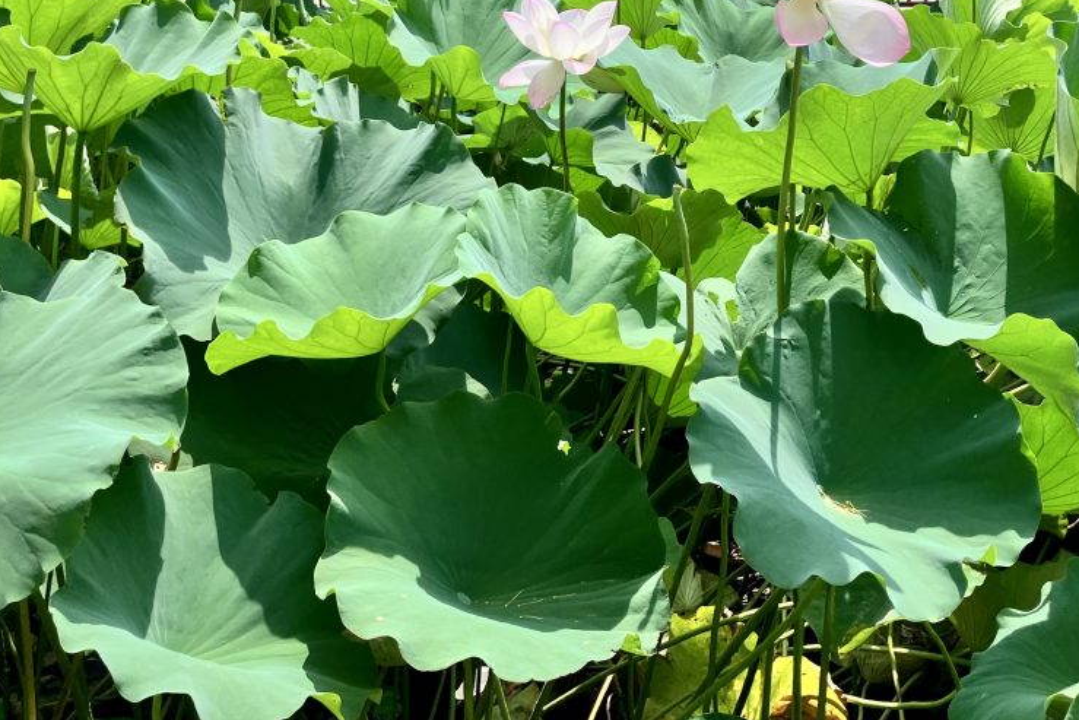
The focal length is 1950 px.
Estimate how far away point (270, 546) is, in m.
2.13
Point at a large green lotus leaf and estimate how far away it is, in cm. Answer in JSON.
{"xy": [34, 37], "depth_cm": 225.2}
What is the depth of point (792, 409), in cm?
215.4
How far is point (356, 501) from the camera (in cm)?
212.6
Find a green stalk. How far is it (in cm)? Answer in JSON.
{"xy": [786, 186], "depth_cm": 215.6}
